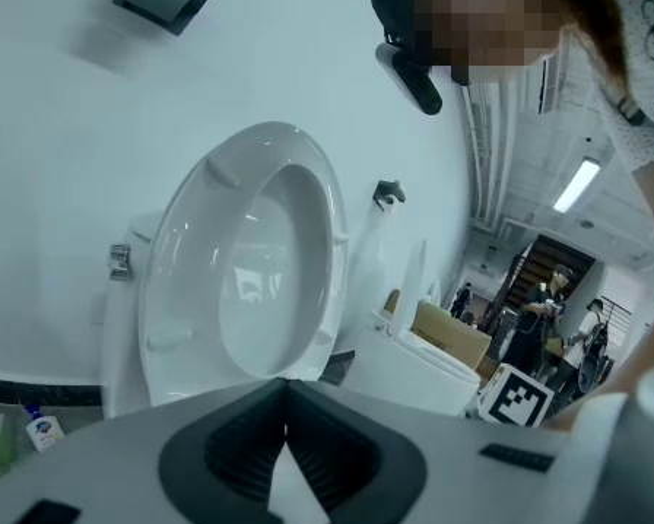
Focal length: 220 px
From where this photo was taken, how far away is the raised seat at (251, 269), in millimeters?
Roughly 316 millimeters.
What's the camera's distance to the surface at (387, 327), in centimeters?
Approximately 108 centimeters.
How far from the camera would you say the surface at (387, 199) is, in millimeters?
About 1061 millimeters from the camera.
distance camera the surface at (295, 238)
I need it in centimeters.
Estimated at 38 centimeters.
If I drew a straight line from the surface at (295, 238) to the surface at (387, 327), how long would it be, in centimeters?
The distance is about 87 centimeters.
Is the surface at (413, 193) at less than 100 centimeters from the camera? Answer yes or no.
No.
